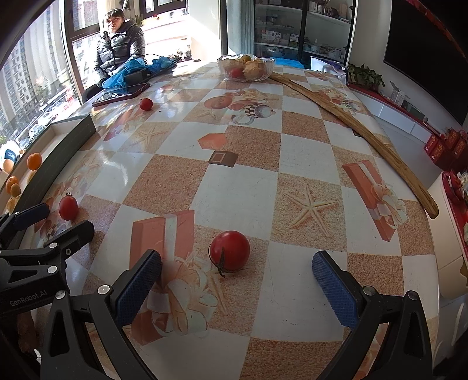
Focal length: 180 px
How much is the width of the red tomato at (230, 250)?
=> around 0.024 m
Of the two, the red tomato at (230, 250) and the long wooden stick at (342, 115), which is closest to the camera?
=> the red tomato
